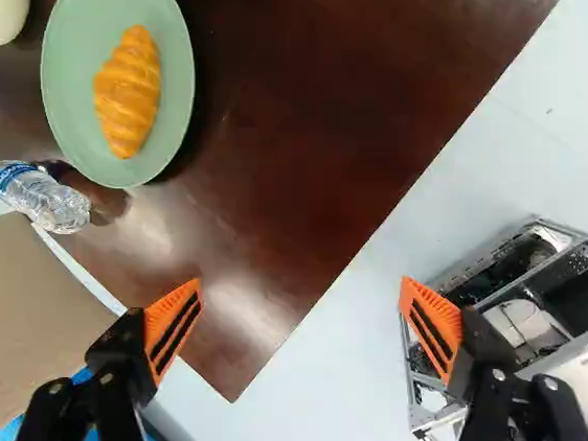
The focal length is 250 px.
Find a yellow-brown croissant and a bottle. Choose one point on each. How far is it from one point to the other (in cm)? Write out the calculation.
Yellow-brown croissant: pixel (126, 86), depth ~ 26.3 cm
Bottle: pixel (58, 208), depth ~ 32.9 cm
Offset across the image ~ 18.8 cm
Depth offset = 32.9 - 26.3 = 6.6 cm
Straight-line distance = sqrt(offset across the image**2 + depth offset**2) = sqrt(18.8**2 + 6.6**2) = 19.9 cm
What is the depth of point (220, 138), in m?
0.285
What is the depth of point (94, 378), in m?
0.100
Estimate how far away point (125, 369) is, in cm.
10.7
